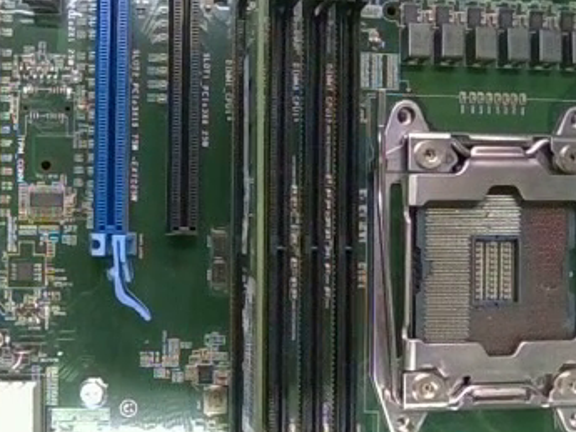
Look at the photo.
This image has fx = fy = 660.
1. I'm trying to figure out if the point at (508, 127) or the point at (14, 381) is closer to the camera. Which?
the point at (14, 381)
2. Please tell me the depth of the CPU socket @ (493, 257) as seen from the camera. Measure in inches. Roughly is fine.
roughly 8 inches
3. How far off is the ram @ (257, 219) from whoever took this picture (inches)? Roughly is fine.
roughly 8 inches
